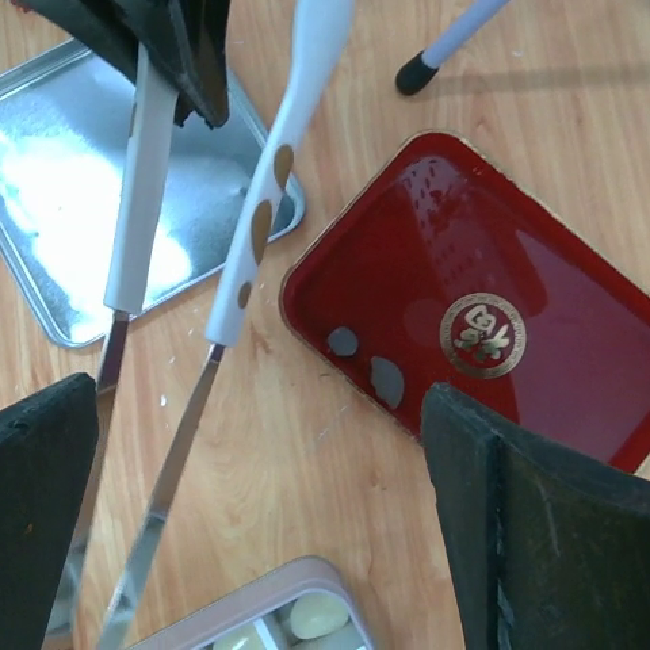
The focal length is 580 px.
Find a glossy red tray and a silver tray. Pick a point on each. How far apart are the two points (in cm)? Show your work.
Glossy red tray: pixel (471, 294), depth ~ 37.7 cm
Silver tray: pixel (34, 129), depth ~ 38.5 cm
Gap across the image ~ 30.9 cm
Depth gap = 38.5 - 37.7 = 0.8 cm
Straight-line distance = sqrt(gap across the image**2 + depth gap**2) = sqrt(30.9**2 + 0.8**2) = 30.9 cm
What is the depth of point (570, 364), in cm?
37.3
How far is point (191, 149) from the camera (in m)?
0.385
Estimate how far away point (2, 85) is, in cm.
38.6
